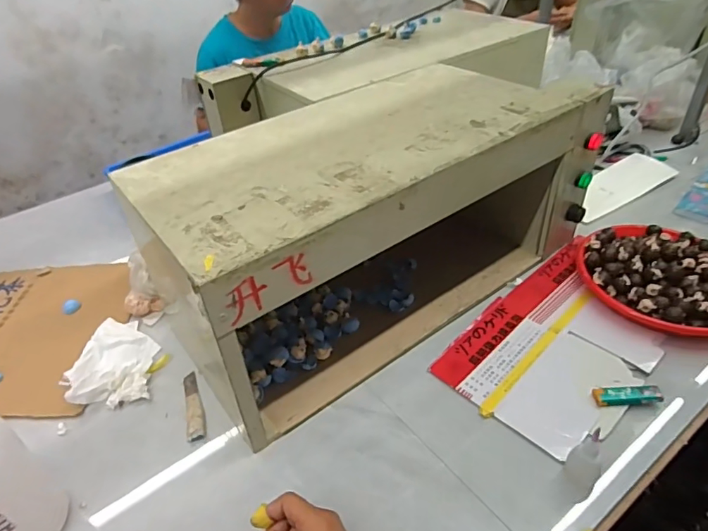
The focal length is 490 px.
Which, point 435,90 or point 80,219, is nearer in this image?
point 435,90

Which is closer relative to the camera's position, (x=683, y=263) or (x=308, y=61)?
(x=683, y=263)

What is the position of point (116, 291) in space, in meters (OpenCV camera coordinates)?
(-0.413, 0.046, 0.844)

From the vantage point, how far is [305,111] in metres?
0.732

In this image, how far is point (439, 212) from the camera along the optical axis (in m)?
0.602

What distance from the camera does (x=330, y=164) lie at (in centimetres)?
59.9

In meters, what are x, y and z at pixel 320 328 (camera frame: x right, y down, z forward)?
(-0.051, 0.095, 0.733)

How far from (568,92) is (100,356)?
0.783m

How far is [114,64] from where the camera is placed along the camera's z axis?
1.898 m

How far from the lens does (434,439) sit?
0.623 metres

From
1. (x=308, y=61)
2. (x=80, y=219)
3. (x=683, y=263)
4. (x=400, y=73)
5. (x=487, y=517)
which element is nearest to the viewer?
(x=487, y=517)

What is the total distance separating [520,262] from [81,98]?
183.3 centimetres

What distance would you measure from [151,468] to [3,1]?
1.910m

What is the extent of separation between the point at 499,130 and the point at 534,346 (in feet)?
1.000

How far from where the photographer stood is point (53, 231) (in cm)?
107.7

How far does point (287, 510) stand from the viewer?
0.483m

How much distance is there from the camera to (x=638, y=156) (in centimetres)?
108.7

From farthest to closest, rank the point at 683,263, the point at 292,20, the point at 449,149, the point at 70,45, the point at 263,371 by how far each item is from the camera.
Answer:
the point at 70,45 > the point at 292,20 > the point at 683,263 > the point at 263,371 > the point at 449,149

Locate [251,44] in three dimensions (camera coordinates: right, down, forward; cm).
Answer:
(-28.7, -61.6, 136.0)

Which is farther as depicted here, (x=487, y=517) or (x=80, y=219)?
(x=80, y=219)

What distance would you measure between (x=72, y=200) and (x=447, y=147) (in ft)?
2.984

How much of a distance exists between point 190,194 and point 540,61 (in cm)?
81.7

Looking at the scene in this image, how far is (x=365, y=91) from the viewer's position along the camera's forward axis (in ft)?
2.578
